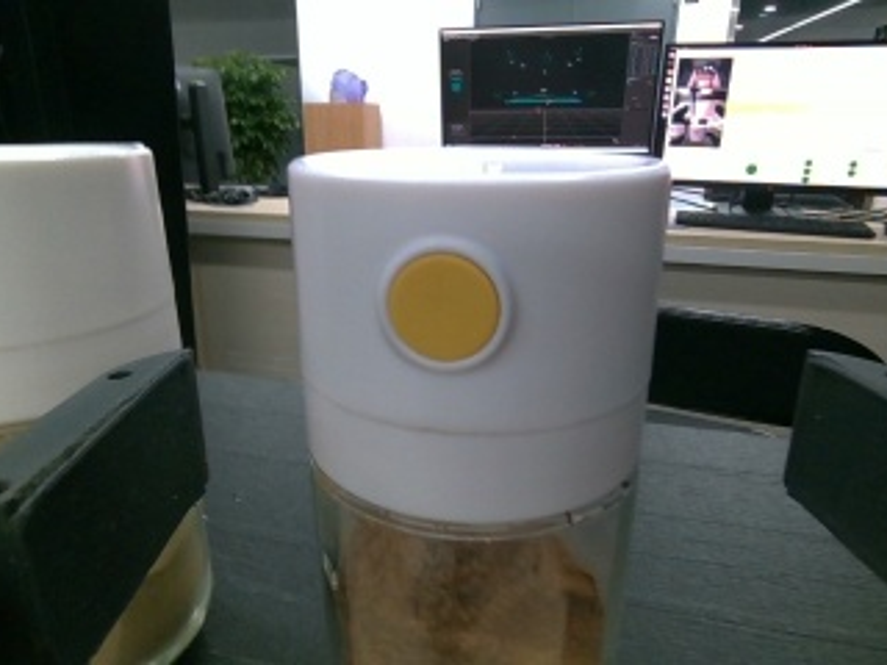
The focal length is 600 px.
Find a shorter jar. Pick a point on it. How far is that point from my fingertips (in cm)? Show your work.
Where the fingertips would meet: pixel (486, 365), depth ≈ 11.2 cm
Shorter jar: pixel (478, 403), depth ≈ 7.8 cm
Ahead = object depth - fingertip depth = 7.8 - 11.2 = -3.4 cm
Right of the fingertips ≈ -0.4 cm
Down from the fingertips ≈ 0.3 cm
Straight-line distance = √(ahead² + right² + down²) = √((-3.4)² + (-0.4)² + 0.3²) = 3.4 cm
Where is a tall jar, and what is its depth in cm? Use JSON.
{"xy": [6, 303], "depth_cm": 10.4}
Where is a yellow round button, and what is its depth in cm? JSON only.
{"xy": [444, 306], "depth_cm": 7.4}
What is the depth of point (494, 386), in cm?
7.7
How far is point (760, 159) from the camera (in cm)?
150.3
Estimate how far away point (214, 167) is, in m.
2.032
